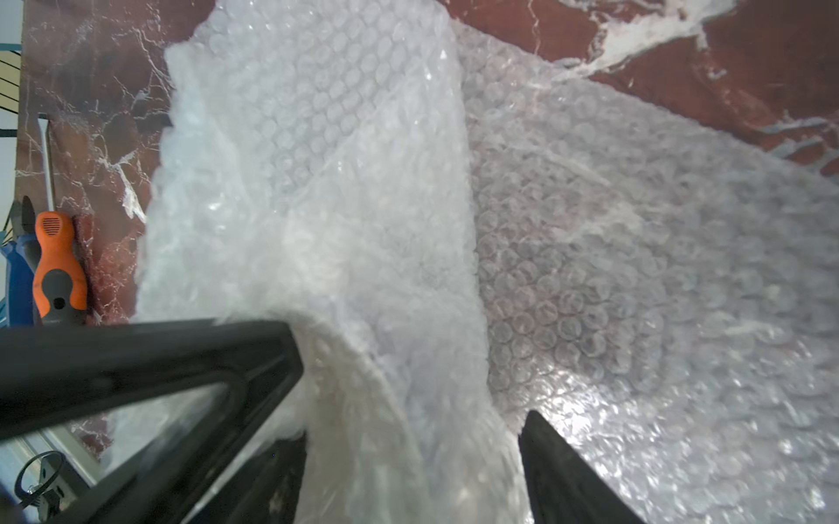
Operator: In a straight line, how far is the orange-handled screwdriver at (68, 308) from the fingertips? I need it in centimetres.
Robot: Roughly 35.0 centimeters.
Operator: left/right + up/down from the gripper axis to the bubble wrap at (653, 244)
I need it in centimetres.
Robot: Right: 9.4 centimeters; up: 4.1 centimeters.
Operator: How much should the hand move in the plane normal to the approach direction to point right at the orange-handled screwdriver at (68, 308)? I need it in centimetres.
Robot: Left: 30.9 centimeters; down: 6.7 centimeters.
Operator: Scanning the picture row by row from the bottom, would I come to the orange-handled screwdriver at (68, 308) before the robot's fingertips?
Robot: No.
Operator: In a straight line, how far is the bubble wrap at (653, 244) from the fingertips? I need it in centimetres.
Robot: Roughly 11.2 centimeters.
